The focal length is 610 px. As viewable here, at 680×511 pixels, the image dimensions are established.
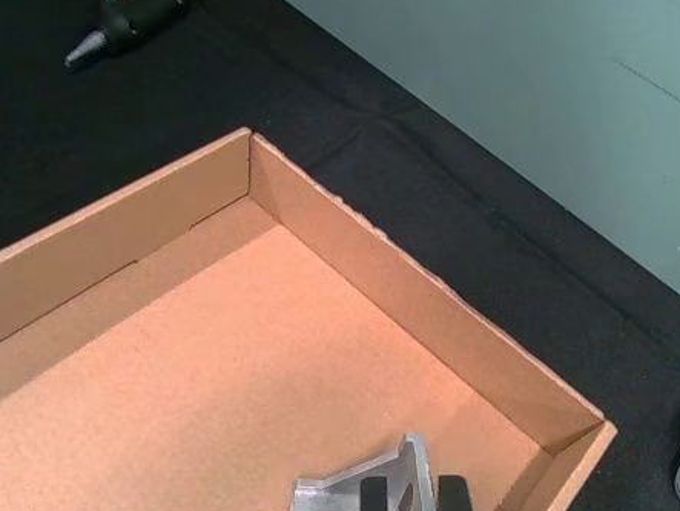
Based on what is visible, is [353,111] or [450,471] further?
[353,111]

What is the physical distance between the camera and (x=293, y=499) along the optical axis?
0.212m

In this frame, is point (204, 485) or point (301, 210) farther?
point (301, 210)

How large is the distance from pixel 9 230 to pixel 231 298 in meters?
0.103

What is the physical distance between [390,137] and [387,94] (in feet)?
0.124

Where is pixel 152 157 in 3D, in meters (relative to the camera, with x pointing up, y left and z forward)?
(0.050, 0.095, 0.314)

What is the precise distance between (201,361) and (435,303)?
3.86 inches

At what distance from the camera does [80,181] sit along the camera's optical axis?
11.69 inches

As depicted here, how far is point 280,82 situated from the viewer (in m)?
0.364

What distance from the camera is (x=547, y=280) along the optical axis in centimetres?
30.4

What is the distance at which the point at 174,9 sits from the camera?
375mm

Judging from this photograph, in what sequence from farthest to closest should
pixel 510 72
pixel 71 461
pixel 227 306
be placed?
pixel 510 72, pixel 227 306, pixel 71 461

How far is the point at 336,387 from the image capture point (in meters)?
0.248

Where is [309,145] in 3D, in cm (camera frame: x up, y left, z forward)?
(6.0, 1.7, 33.7)

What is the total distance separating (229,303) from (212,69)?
0.163 m

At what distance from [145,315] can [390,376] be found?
0.106m

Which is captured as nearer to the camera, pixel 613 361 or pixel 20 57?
pixel 613 361

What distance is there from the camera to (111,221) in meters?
0.245

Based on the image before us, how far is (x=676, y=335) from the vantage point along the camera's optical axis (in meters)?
0.295

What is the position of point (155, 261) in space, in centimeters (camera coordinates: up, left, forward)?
(-0.3, 8.1, 27.2)

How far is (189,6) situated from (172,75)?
0.069 meters

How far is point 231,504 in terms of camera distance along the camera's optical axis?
21.3cm

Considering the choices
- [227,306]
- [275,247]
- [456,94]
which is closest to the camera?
[227,306]
